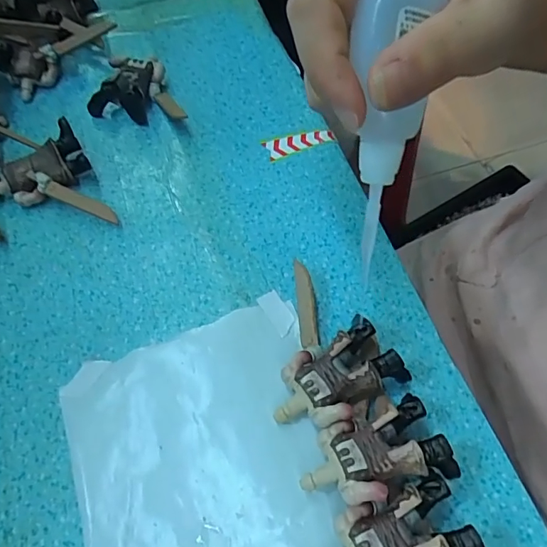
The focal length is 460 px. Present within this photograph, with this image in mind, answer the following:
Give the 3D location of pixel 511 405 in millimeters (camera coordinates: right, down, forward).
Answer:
(157, 87, 304)

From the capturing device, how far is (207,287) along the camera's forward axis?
24.8 centimetres

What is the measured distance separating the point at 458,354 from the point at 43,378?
0.979 feet

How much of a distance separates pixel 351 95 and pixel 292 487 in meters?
0.16

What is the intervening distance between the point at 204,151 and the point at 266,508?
8.15 inches

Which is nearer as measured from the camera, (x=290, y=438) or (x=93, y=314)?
(x=290, y=438)

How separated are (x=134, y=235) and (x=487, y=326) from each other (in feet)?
0.83

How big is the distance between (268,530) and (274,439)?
3.6cm

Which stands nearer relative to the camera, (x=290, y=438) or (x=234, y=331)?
(x=290, y=438)

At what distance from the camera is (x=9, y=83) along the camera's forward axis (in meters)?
0.33

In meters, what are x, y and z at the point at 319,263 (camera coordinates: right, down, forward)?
(0.025, -0.005, 0.254)

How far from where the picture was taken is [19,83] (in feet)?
1.05

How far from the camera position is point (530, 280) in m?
0.33

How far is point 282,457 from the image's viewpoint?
0.659 feet

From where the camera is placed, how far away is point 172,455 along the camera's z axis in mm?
203

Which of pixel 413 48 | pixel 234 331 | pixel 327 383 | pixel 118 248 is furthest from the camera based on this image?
pixel 118 248

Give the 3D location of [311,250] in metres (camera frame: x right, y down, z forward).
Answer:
(0.021, -0.013, 0.259)

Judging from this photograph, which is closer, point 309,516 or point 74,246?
point 309,516

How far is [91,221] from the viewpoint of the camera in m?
0.27

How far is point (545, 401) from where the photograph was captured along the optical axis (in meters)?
0.29

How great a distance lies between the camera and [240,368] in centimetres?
22.2

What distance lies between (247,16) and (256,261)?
8.33 inches

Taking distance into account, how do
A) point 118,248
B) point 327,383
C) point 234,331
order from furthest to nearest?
point 118,248
point 234,331
point 327,383
